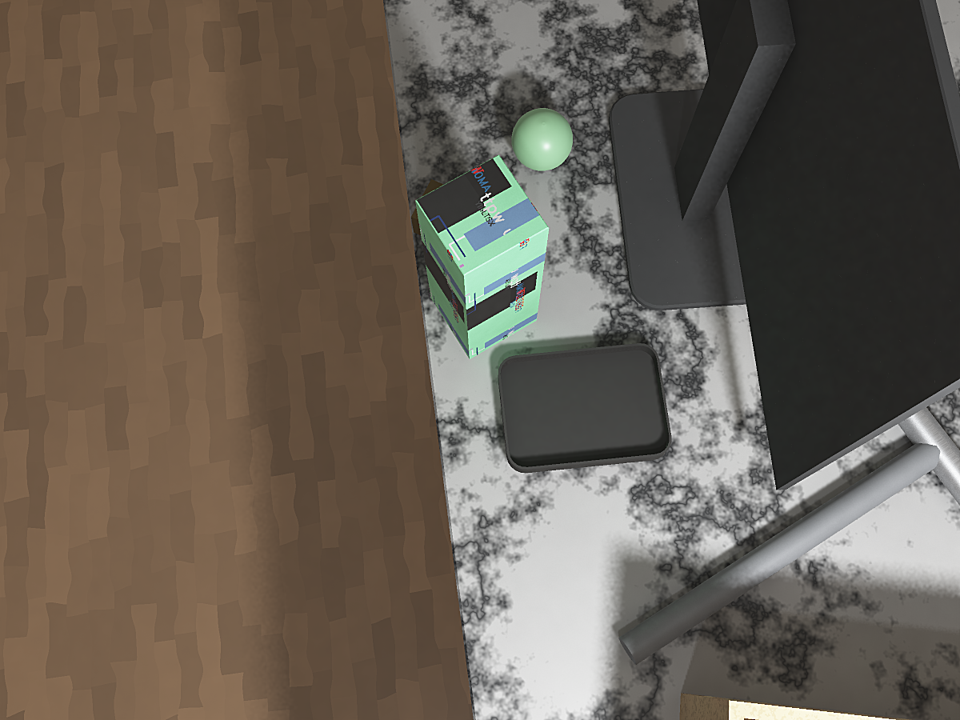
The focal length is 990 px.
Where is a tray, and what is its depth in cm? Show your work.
Position in the image: (583, 408)
Opposite edges: (502, 416), (664, 399)
Span in the image = √((664 - 502)² + (416 - 399)²) = 163 px
True span ≈ 14.3 cm
Depth = focal length · true span / span in the image = 990 · 14.3 / 163 = 86.9 cm
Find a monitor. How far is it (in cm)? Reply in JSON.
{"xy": [809, 210], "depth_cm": 65.5}
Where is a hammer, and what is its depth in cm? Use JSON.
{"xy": [804, 535], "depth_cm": 81.1}
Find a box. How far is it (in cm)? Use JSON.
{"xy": [483, 254], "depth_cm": 69.7}
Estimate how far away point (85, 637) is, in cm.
158.4
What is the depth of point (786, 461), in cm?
74.1
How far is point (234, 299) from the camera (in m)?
1.751
